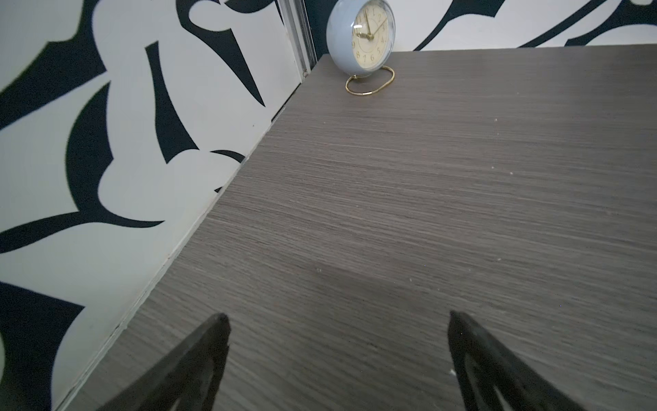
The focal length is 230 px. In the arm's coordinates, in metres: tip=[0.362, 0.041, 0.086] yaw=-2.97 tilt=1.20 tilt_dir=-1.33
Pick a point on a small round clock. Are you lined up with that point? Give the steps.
Small round clock: pixel (361, 20)
Going straight down, the gripper lands at: (353, 360)
Offset right in the image ≈ 0.038 m
Offset up in the image ≈ 0.302 m
Image right, in the arm's axes = (cos(yaw), sin(yaw)) = (cos(-2.97), sin(-2.97)) = (-0.985, -0.171)
Image up, in the arm's axes = (-sin(yaw), cos(yaw)) = (0.171, -0.985)
Move = offset right × image right + offset up × image up = 0.038 × (-0.985, -0.171) + 0.302 × (0.171, -0.985) = (0.014, -0.304) m
New position = tip + move = (0.362, 0.041) + (0.014, -0.304) = (0.376, -0.263) m
Distance to move = √(0.014² + (-0.304)²) = 0.304 m
Lined up (within 0.02 m)? 0.304 ≥ 0.02, so no
